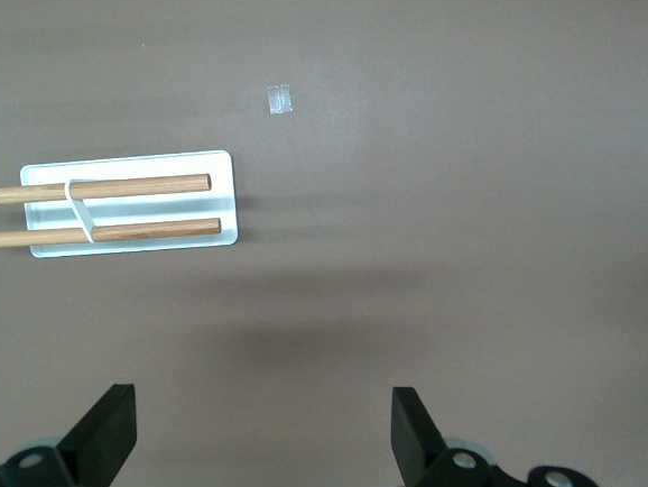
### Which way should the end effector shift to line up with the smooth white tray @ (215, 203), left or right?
left

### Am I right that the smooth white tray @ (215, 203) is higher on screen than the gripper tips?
yes

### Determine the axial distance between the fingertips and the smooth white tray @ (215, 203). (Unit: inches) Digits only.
13

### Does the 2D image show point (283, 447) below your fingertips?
yes

